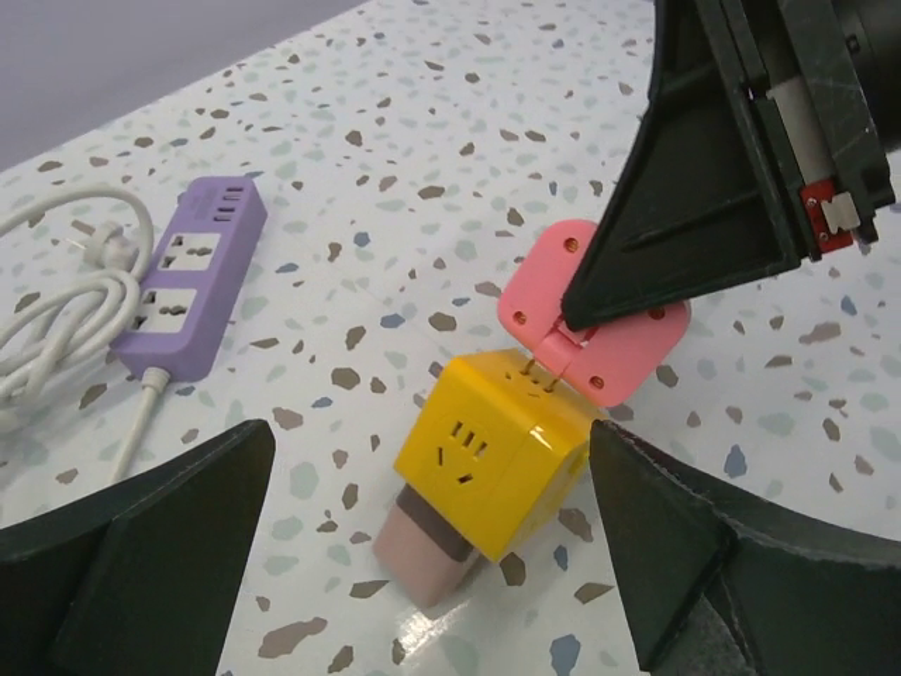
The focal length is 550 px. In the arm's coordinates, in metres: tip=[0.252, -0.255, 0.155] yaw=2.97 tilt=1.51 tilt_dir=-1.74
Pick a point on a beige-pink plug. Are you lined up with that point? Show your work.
Beige-pink plug: at (430, 556)
Spot straight below the gripper: (449, 551)
Offset right in the image ≈ -0.009 m
Offset up in the image ≈ 0.000 m
Image right, in the arm's axes = (cos(yaw), sin(yaw)) = (cos(2.97), sin(2.97)) = (-0.985, 0.171)
Image up, in the arm's axes = (-sin(yaw), cos(yaw)) = (-0.171, -0.985)
Move = offset right · image right + offset up · image up = -0.009 · (-0.985, 0.171) + 0.000 · (-0.171, -0.985) = (0.009, -0.002) m
New position = tip + move = (0.252, -0.255) + (0.009, -0.002) = (0.261, -0.257) m
Length of the move = √(0.009² + (-0.002)²) = 0.009 m
Lined up (within 0.02 m)? 0.009 < 0.02, so yes
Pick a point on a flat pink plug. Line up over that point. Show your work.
Flat pink plug: at (620, 358)
Spot straight below the gripper: (449, 551)
Offset right in the image ≈ 0.067 m
Offset up in the image ≈ 0.048 m
Image right, in the arm's axes = (cos(yaw), sin(yaw)) = (cos(2.97), sin(2.97)) = (-0.985, 0.171)
Image up, in the arm's axes = (-sin(yaw), cos(yaw)) = (-0.171, -0.985)
Move = offset right · image right + offset up · image up = 0.067 · (-0.985, 0.171) + 0.048 · (-0.171, -0.985) = (-0.074, -0.036) m
New position = tip + move = (0.252, -0.255) + (-0.074, -0.036) = (0.178, -0.291) m
Length of the move = √((-0.074)² + (-0.036)²) = 0.082 m
Lined up before moving (within 0.02 m)? 0.082 ≥ 0.02, so no
